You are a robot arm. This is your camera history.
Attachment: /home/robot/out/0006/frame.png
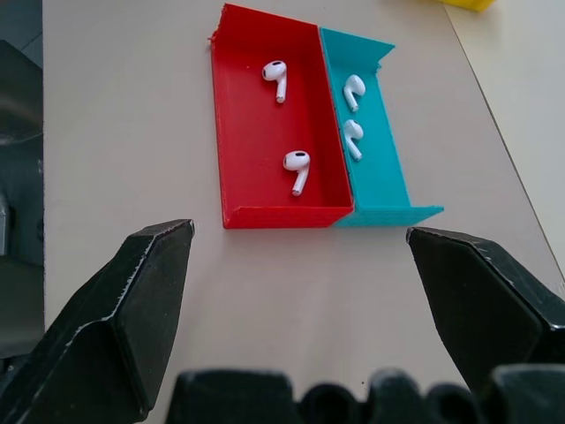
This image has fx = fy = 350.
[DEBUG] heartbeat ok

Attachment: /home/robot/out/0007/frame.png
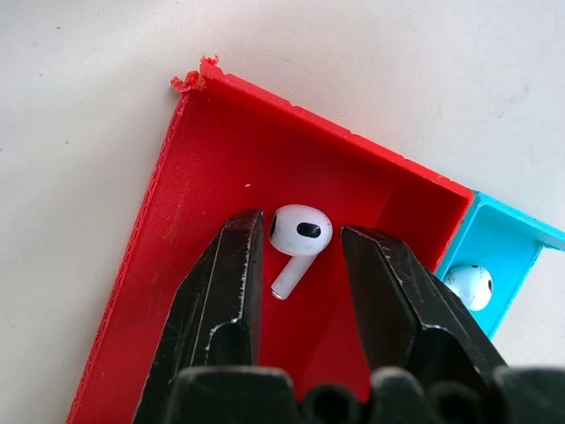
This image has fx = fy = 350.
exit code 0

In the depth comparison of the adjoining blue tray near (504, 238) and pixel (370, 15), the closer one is pixel (370, 15).
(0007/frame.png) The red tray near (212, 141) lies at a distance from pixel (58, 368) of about 7.9 centimeters.
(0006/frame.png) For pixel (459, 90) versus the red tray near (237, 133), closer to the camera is the red tray near (237, 133).
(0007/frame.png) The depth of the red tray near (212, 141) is 9.4 centimeters.
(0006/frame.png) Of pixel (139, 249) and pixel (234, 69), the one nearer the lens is pixel (139, 249).
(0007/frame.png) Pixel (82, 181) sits 9.0 centimeters from the camera.
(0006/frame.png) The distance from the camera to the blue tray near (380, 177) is 26.4 centimeters.
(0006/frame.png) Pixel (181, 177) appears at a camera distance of 21.0 centimeters.
